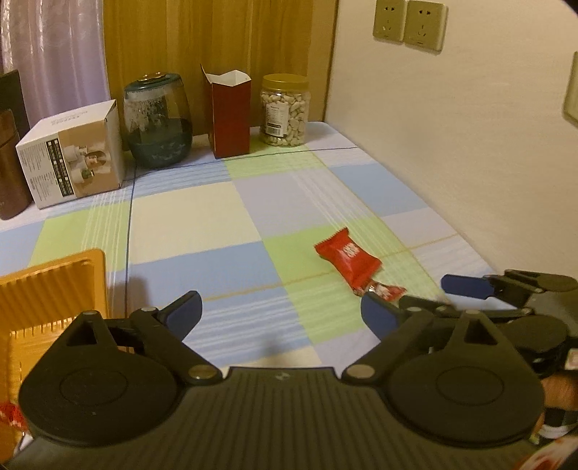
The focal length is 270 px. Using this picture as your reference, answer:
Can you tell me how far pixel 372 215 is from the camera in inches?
14.95

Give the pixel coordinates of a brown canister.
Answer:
(9, 162)

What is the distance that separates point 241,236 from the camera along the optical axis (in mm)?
334

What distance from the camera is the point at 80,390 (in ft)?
0.139

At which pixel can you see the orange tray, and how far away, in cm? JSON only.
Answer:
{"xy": [54, 289], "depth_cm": 20.1}

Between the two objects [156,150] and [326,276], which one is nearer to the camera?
[326,276]

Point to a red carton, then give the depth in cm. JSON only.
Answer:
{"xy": [229, 114], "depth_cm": 43.0}

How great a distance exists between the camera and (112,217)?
35.1 cm

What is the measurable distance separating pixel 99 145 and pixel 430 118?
0.532 meters

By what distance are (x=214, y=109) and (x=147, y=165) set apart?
15.9 centimetres

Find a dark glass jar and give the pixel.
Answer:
[157, 121]

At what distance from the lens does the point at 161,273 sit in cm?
28.4

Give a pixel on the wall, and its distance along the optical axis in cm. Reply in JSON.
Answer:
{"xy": [469, 162], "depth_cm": 31.8}

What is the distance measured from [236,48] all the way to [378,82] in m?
0.296

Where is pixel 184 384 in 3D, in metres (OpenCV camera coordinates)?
(-0.024, 0.039, 0.057)

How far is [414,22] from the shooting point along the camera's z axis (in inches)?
12.13

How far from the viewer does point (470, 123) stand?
29.7cm

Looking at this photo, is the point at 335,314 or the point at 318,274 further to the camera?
the point at 318,274

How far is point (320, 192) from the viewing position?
416 mm

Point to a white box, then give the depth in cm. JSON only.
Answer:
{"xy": [72, 159], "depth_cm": 33.0}

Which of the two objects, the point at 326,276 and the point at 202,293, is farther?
the point at 326,276

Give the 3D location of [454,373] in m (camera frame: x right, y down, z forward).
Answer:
(0.044, 0.037, 0.051)
